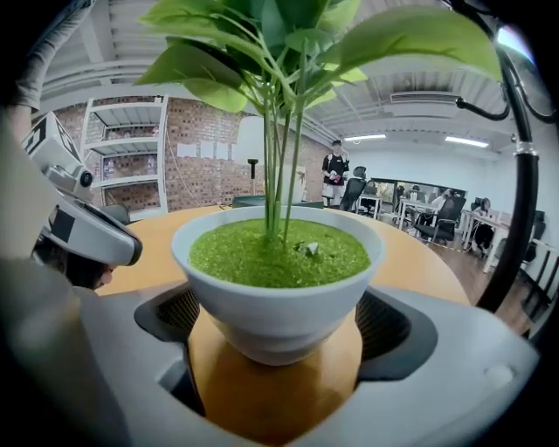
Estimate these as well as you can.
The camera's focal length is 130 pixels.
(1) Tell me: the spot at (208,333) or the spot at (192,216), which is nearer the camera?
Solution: spot at (208,333)
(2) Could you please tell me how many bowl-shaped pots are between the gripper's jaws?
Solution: Just one.
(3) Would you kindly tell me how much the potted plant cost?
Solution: I'm sorry, but I can't tell the plant's price from the photo.
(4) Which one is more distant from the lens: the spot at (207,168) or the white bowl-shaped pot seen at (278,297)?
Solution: spot at (207,168)
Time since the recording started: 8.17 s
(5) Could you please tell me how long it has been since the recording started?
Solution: It has been 8.17 s since the recording started.
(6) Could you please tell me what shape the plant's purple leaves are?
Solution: The plant's leaves are actually green rather than purple, and they look broad with pointed tips.
